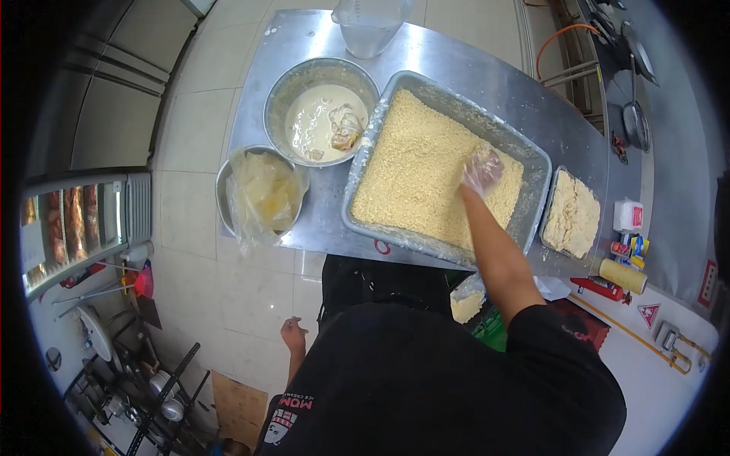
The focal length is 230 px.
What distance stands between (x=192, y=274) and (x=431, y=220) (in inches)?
73.71

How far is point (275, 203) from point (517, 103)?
0.758 metres

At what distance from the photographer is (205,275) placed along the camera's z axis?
1408 mm

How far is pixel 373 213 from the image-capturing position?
1.564ft

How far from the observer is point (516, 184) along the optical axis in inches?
21.97

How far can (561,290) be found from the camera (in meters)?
1.048

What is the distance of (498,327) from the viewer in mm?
290

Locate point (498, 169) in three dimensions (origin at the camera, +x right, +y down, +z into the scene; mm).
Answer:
(292, -147, 506)

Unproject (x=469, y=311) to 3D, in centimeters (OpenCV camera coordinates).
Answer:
(50.1, 45.4, 116.7)

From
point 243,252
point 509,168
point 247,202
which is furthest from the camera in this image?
point 509,168

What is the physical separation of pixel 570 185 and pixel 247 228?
37.86 inches

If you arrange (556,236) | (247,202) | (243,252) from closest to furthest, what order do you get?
(247,202) < (243,252) < (556,236)

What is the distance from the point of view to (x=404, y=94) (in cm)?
43.7

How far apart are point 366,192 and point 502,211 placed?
0.374 metres

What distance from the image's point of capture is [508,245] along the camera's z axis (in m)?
0.373

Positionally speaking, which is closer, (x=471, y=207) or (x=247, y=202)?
(x=247, y=202)

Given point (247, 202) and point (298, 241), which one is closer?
point (247, 202)

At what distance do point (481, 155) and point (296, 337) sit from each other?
70.3cm

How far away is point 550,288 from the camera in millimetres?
1047

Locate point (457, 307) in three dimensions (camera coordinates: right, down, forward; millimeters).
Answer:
(414, 415, 1145)

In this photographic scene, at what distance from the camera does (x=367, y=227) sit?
0.438 metres

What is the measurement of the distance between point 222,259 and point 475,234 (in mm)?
1649

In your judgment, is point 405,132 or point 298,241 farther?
point 298,241
